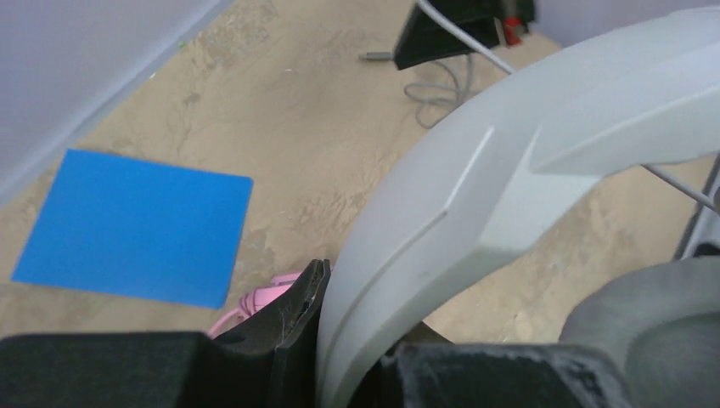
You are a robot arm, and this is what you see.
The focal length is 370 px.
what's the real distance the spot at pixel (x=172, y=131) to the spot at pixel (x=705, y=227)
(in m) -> About 0.706 metres, straight-line.
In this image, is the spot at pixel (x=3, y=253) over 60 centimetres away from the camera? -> No.
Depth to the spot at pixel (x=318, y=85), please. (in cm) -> Around 50.6 centimetres.
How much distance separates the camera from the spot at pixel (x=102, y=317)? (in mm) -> About 400 millimetres from the camera.
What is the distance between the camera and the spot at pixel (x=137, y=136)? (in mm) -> Maybe 467 millimetres.
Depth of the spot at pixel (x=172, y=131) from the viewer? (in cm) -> Around 47.3 centimetres.
